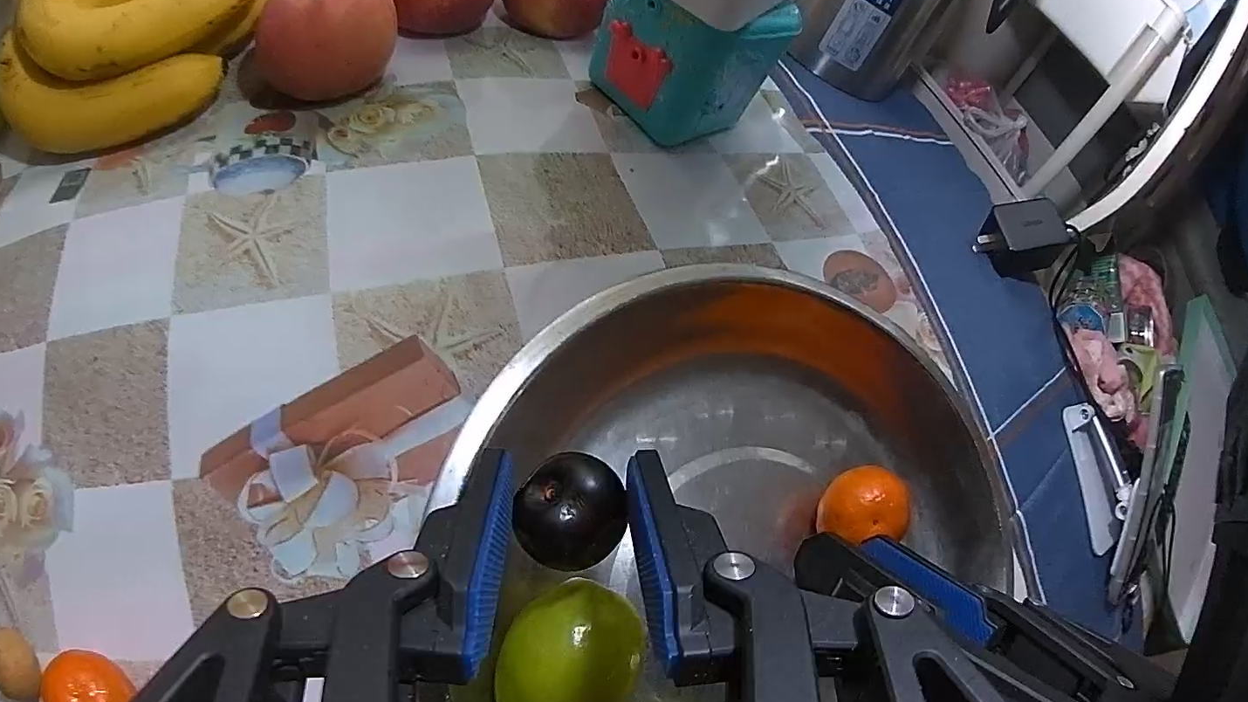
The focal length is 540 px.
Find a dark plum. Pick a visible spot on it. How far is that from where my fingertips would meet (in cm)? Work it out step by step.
Where the fingertips would meet: pixel (562, 461), depth: about 13.1 cm
Dark plum: pixel (570, 520), depth: about 11.4 cm
Ahead = object depth - fingertip depth = 11.4 - 13.1 = -1.7 cm
Right of the fingertips: about 0.2 cm
Down from the fingertips: about 1.0 cm
Total distance = sqrt(ahead^2 + right^2 + down^2) = sqrt((-1.7)^2 + 0.2^2 + 1.0^2) = 2.0 cm
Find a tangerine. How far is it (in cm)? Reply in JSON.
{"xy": [865, 503], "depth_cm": 15.7}
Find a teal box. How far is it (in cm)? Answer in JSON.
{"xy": [686, 58], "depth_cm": 21.4}
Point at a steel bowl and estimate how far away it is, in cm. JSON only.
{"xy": [983, 450], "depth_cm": 17.4}
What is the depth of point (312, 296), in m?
0.181
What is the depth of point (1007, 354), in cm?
25.6
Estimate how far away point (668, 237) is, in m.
0.231
